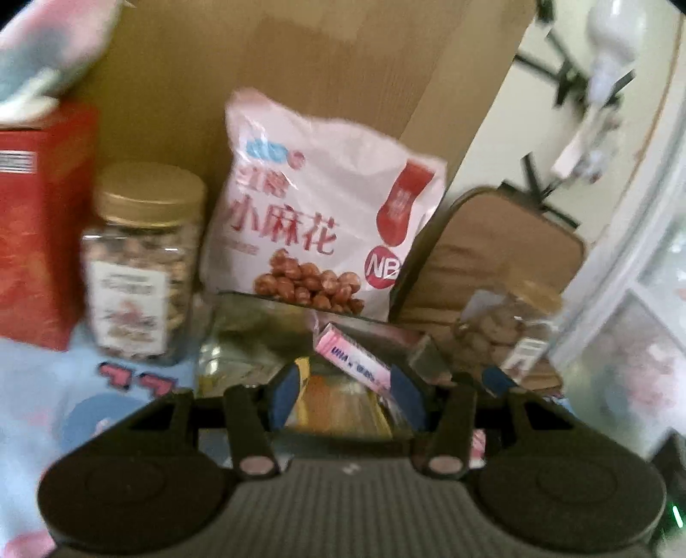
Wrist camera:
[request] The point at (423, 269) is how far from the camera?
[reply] Measured from the camera, the point at (423, 269) is 40.8 centimeters away.
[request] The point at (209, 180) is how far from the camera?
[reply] Measured from the camera, the point at (209, 180) is 26.6 centimeters away.
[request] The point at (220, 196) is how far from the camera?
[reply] Measured from the camera, the point at (220, 196) is 25.0 centimeters away.
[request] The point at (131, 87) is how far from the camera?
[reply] Measured from the camera, the point at (131, 87) is 19.0 centimeters away.
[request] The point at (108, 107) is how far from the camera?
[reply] Measured from the camera, the point at (108, 107) is 19.0 centimeters away.
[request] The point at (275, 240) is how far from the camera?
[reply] Measured from the camera, the point at (275, 240) is 25.6 centimeters away.
